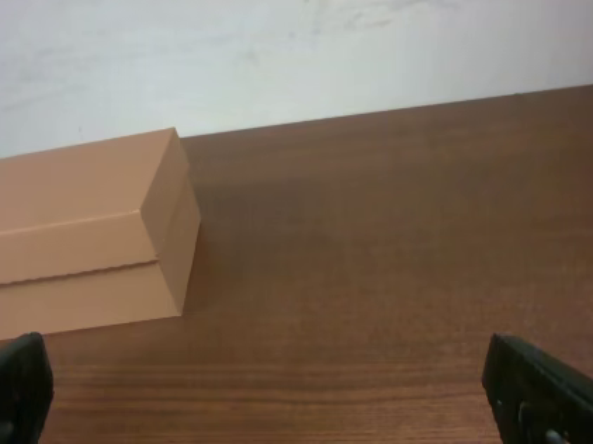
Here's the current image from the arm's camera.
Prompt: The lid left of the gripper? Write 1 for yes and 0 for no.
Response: 1

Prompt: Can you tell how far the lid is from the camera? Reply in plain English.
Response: The camera depth at the lid is 30.8 centimetres.

